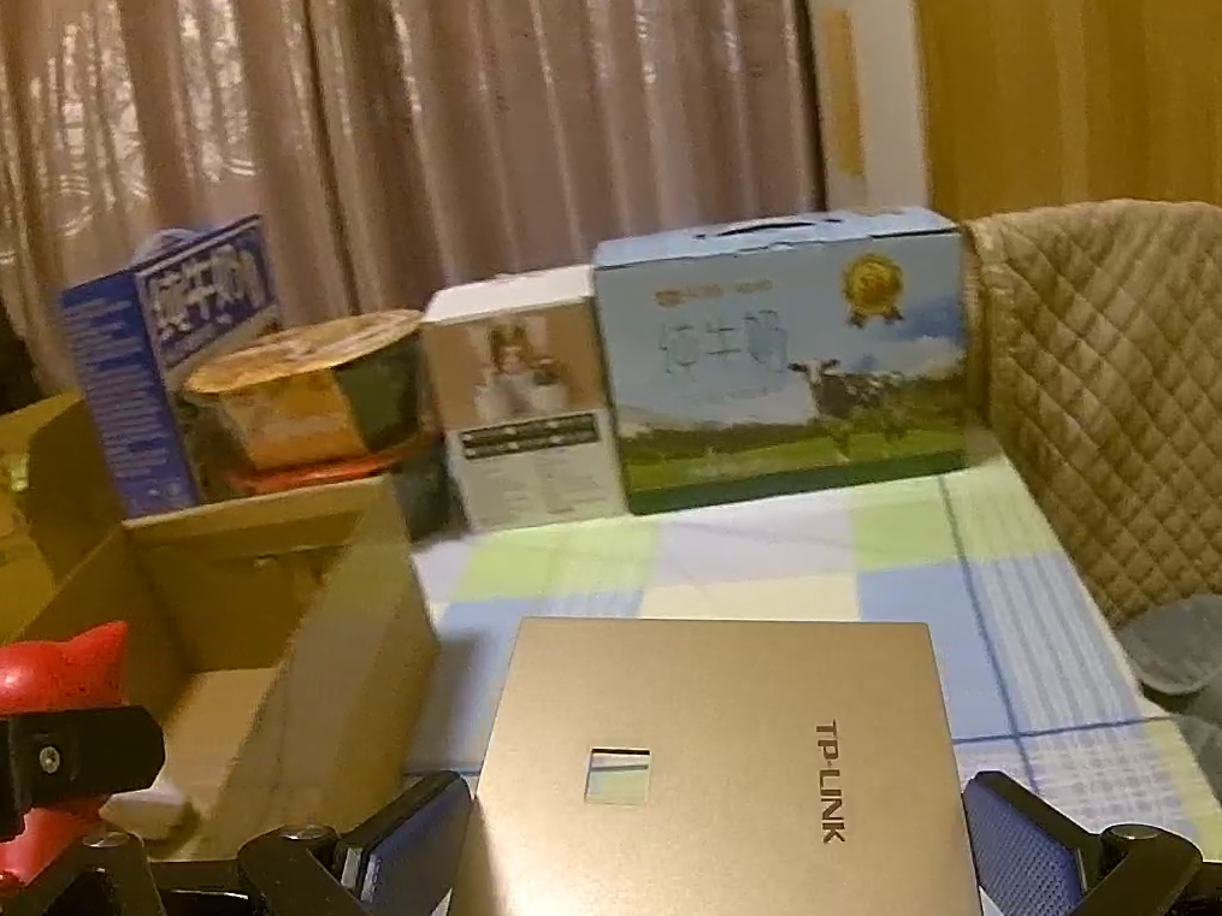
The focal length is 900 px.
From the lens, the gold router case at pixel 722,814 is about 137 millimeters away.
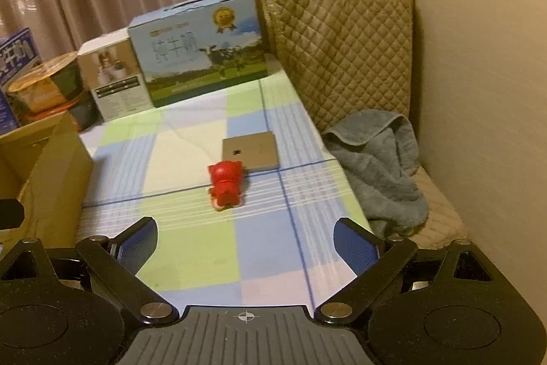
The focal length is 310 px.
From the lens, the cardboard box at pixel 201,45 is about 631 millimeters away.
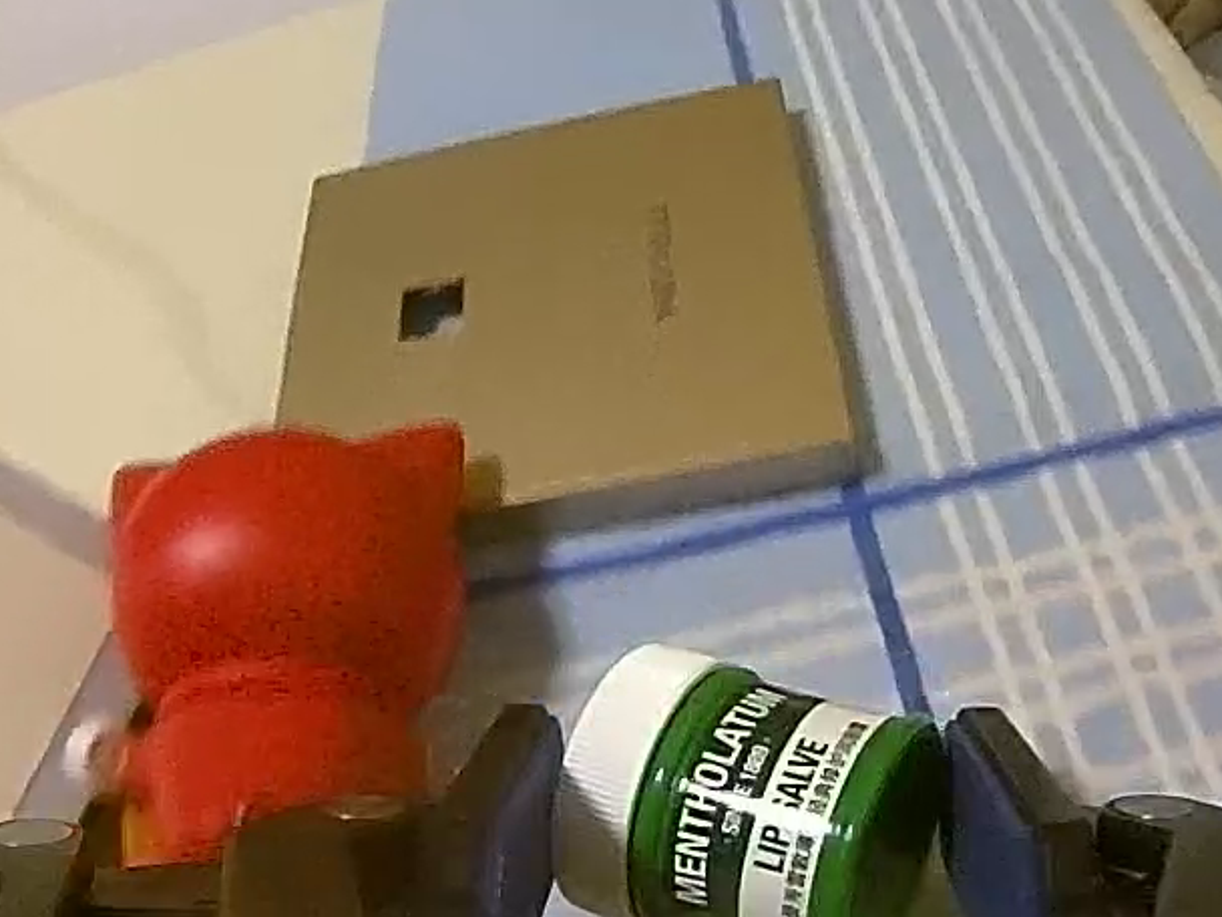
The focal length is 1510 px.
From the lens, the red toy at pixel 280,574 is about 172 millimeters away.
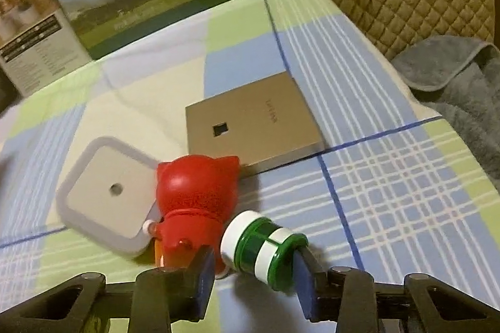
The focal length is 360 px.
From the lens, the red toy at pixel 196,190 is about 187 millimeters away.
